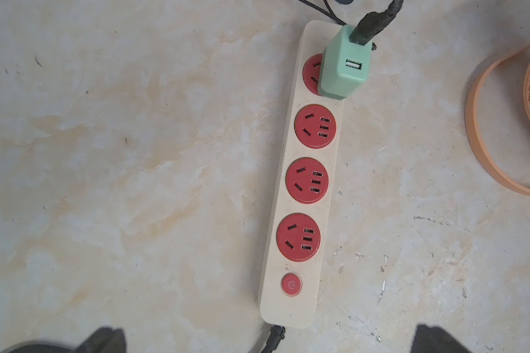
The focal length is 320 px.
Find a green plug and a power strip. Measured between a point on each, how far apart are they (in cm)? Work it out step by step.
Green plug: at (346, 57), depth ≈ 23.9 cm
Power strip: at (304, 185), depth ≈ 27.0 cm
Offset in the image plane ≈ 9.6 cm
Depth offset = 27.0 - 23.9 = 3.1 cm
Total distance = sqrt(offset in the image plane^2 + depth offset^2) = sqrt(9.6^2 + 3.1^2) = 10.1 cm
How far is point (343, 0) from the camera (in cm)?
30.3
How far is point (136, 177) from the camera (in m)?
0.288
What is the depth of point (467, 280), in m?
0.299
